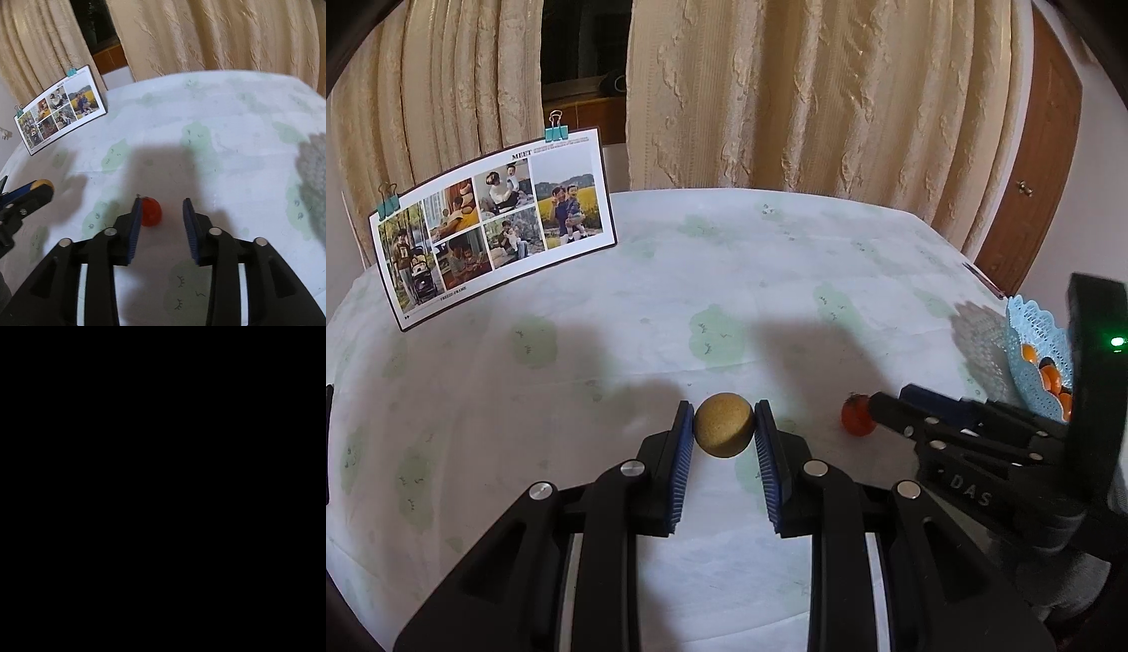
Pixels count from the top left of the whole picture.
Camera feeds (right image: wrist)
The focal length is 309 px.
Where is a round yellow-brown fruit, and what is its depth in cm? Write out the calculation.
Location: (723, 425)
Endpoints: (724, 392), (724, 459)
Size in the image = 459 - 392 = 67 px
Physical size ≈ 2.6 cm
Depth = focal length * physical size / size in the image = 309 * 2.6 / 67 = 12.0 cm
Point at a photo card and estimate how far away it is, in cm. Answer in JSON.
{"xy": [491, 226], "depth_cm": 24.3}
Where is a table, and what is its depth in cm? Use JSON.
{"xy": [627, 311], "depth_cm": 25.9}
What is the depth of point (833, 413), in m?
0.201
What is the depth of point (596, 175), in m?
0.290
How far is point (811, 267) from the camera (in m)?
0.333
